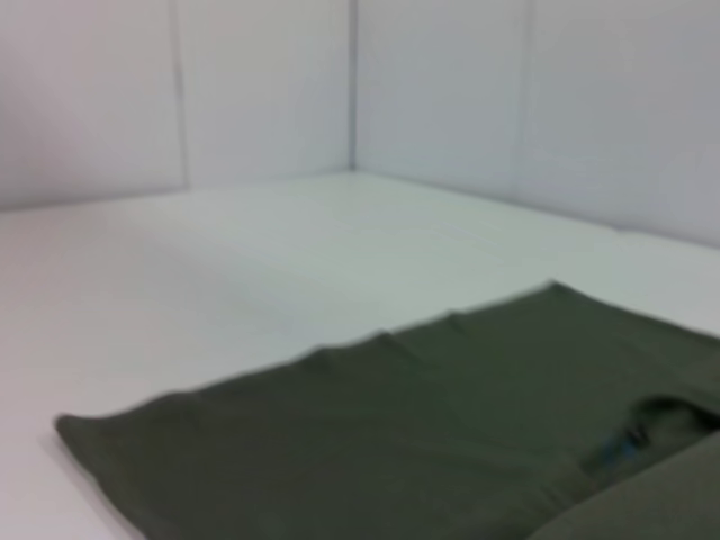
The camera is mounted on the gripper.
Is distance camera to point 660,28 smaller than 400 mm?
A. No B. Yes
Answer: A. No
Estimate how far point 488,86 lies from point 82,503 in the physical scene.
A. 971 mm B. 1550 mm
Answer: A. 971 mm
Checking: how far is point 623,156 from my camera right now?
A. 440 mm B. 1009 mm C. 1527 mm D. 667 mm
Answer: B. 1009 mm
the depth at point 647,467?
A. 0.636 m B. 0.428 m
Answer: B. 0.428 m
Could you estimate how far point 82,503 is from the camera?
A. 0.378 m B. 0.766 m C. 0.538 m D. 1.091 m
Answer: A. 0.378 m
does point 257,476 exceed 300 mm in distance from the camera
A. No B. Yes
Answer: B. Yes
